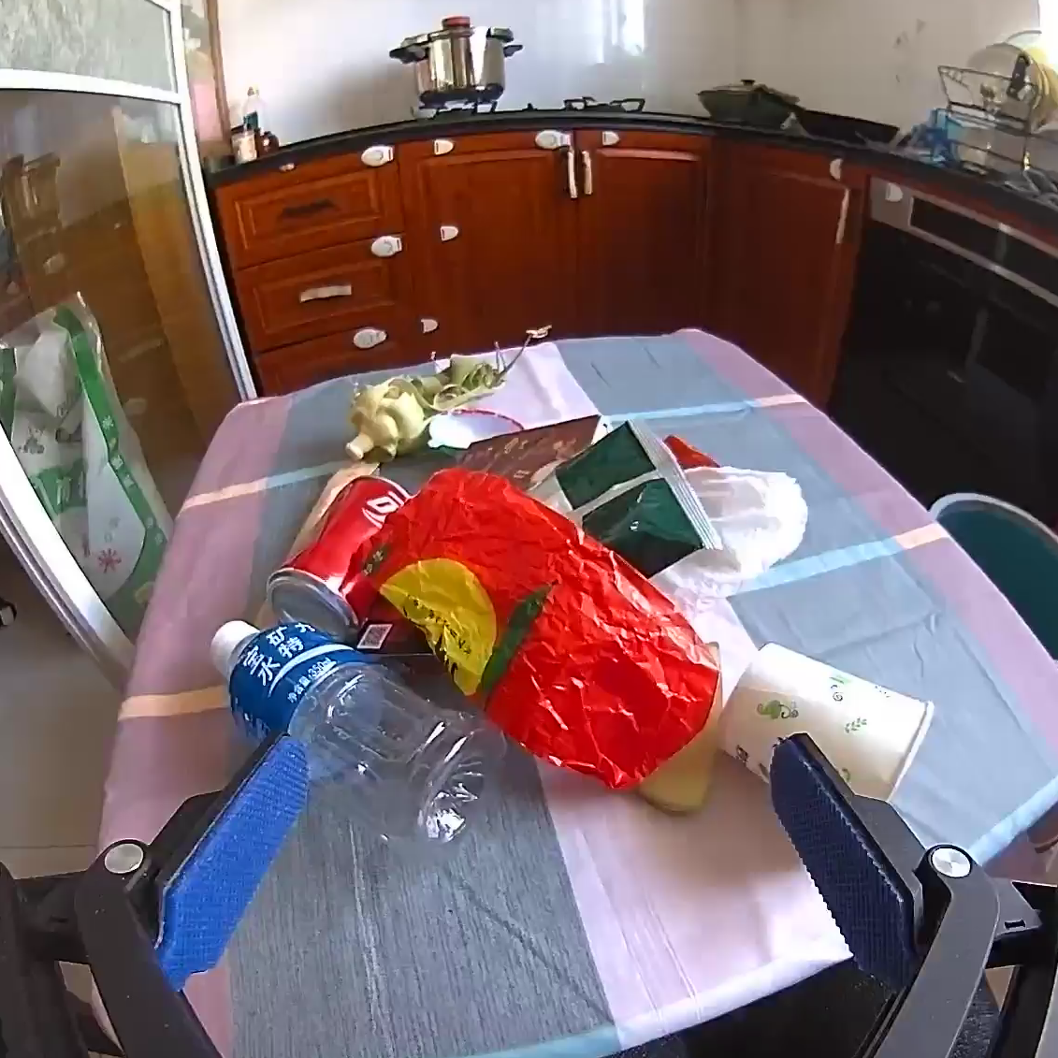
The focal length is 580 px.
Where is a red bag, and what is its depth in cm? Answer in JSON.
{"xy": [575, 655], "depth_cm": 21.8}
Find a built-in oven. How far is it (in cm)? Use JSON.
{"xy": [985, 347], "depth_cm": 66.0}
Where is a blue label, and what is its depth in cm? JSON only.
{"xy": [279, 664], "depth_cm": 22.3}
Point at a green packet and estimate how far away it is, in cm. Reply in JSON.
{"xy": [627, 490], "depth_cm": 26.5}
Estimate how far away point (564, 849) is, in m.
0.227
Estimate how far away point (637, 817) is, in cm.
23.5
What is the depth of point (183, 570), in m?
0.365
